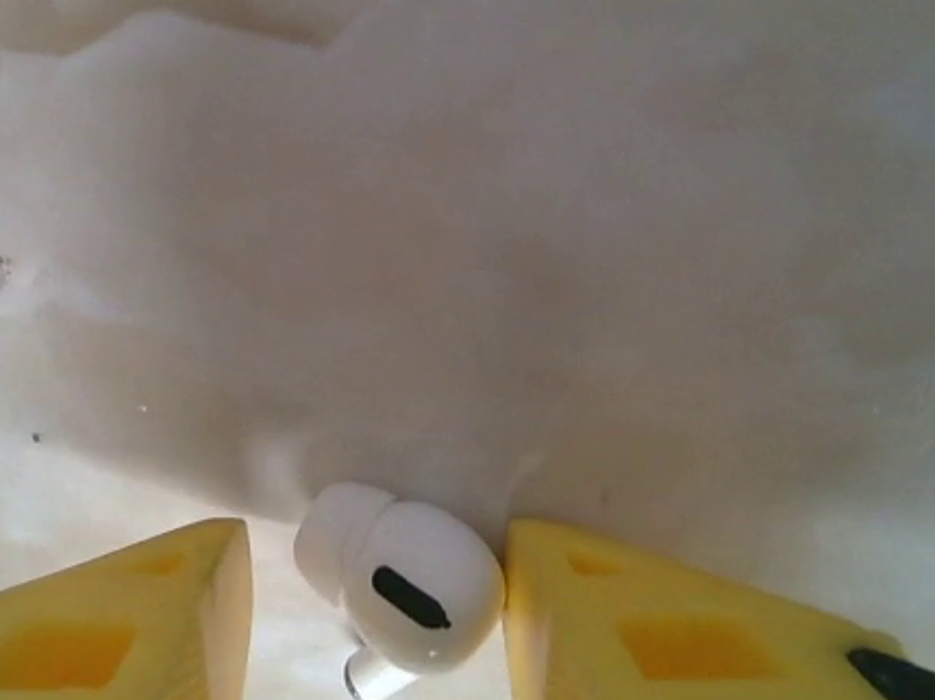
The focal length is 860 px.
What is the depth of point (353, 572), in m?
0.091
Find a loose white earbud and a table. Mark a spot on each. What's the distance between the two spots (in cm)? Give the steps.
Loose white earbud: pixel (405, 581), depth ≈ 8.8 cm
Table: pixel (329, 142), depth ≈ 7.9 cm
Offset across the image ≈ 4.5 cm
Depth offset = 8.8 - 7.9 = 0.9 cm
Total distance = √(offset across the image² + depth offset²) = √(4.5² + 0.9²) = 4.6 cm
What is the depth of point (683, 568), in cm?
7.7
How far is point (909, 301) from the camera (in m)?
0.071
